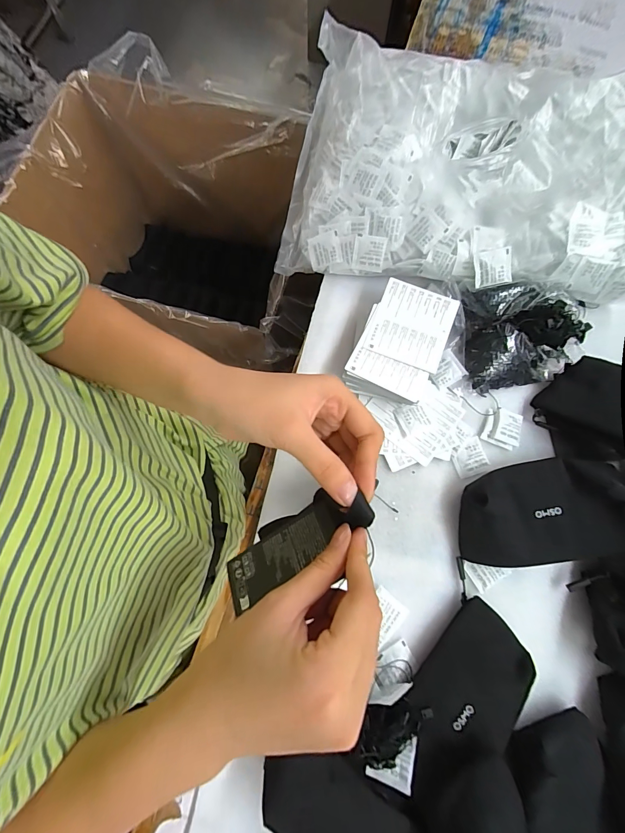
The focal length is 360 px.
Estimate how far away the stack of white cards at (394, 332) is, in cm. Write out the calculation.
Edge pixels: (421, 288), (382, 396)
Real span ≈ 14.2 cm
Span in the image = √((421 - 382)² + (396 - 288)²) = 115 px
Distance from the camera = focal length × real span / span in the image = 360 × 14.2 / 115 = 44.5 cm
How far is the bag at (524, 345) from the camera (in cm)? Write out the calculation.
Edge pixels: (460, 330), (590, 329)
Real span ≈ 15.9 cm
Span in the image = √((590 - 460)² + (330 - 329)²) = 130 px
Distance from the camera = focal length × real span / span in the image = 360 × 15.9 / 130 = 44.0 cm
